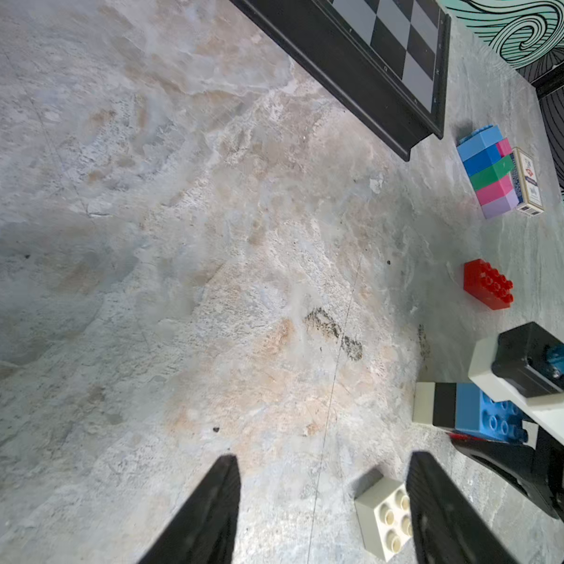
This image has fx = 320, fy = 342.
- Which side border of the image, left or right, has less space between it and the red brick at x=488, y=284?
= right
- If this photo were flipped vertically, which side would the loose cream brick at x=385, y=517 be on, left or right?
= right
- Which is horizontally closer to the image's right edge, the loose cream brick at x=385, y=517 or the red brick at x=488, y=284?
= the red brick
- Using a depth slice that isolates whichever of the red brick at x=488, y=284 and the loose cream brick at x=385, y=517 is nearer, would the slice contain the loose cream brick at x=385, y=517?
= yes
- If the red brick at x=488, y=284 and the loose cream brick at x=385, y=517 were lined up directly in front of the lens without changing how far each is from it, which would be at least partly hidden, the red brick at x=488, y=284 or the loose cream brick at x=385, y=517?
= the red brick
